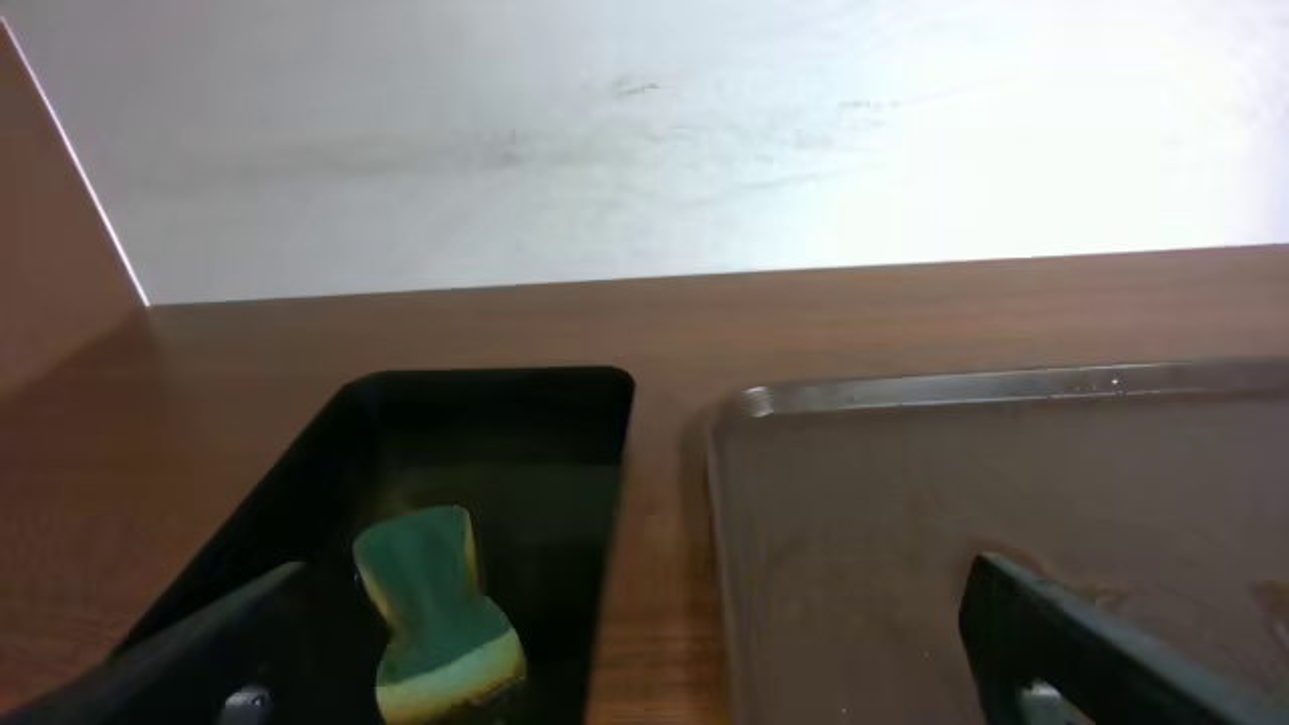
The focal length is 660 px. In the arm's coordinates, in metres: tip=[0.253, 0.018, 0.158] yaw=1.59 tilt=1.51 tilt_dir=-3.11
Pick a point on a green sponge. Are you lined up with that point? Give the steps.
Green sponge: at (454, 653)
Spot straight below the gripper: below the image
Offset right in the image ≈ -0.084 m
Offset up in the image ≈ 0.095 m
Image right, in the arm's axes = (cos(yaw), sin(yaw)) = (cos(1.59), sin(1.59)) = (-0.019, 1.000)
Image up, in the arm's axes = (-sin(yaw), cos(yaw)) = (-1.000, -0.019)
Move = offset right * image right + offset up * image up = -0.084 * (-0.019, 1.000) + 0.095 * (-1.000, -0.019) = (-0.093, -0.086) m
Target = tip + move = (0.253, 0.018) + (-0.093, -0.086) = (0.160, -0.068) m
Distance to move = sqrt((-0.093)^2 + (-0.086)^2) = 0.127 m
Lined up (within 0.02 m)? 0.127 >= 0.02, so no
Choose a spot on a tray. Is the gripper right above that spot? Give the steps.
Tray: at (1102, 472)
Spot straight below the gripper: below the image
Offset right in the image ≈ 0.234 m
Offset up in the image ≈ 0.212 m
Image right, in the arm's axes = (cos(yaw), sin(yaw)) = (cos(1.59), sin(1.59)) = (-0.019, 1.000)
Image up, in the arm's axes = (-sin(yaw), cos(yaw)) = (-1.000, -0.019)
Move = offset right * image right + offset up * image up = 0.234 * (-0.019, 1.000) + 0.212 * (-1.000, -0.019) = (-0.216, 0.230) m
Target = tip + move = (0.253, 0.018) + (-0.216, 0.230) = (0.037, 0.248) m
Distance to move = sqrt((-0.216)^2 + 0.230^2) = 0.316 m
Lined up (within 0.02 m)? 0.316 >= 0.02, so no
